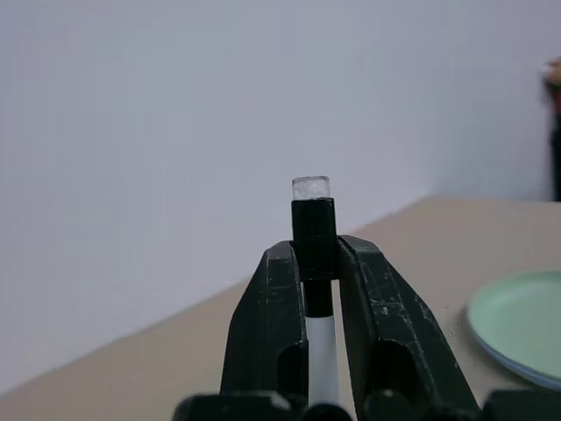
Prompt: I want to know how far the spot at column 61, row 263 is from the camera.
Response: 20 in

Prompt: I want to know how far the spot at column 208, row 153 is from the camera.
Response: 23 in

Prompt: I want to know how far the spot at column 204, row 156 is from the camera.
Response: 23 in

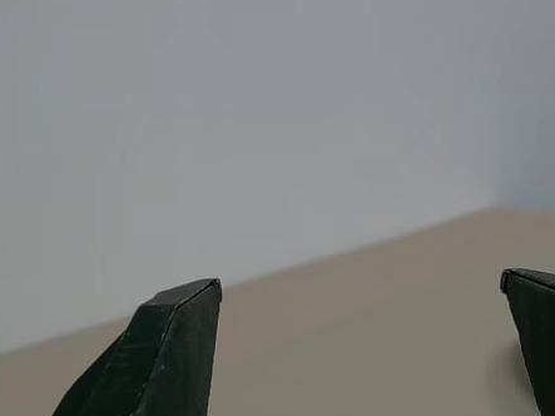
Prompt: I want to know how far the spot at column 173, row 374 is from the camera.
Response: 3 in

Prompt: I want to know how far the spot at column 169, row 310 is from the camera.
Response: 3 in

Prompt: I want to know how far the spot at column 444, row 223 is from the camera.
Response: 31 in

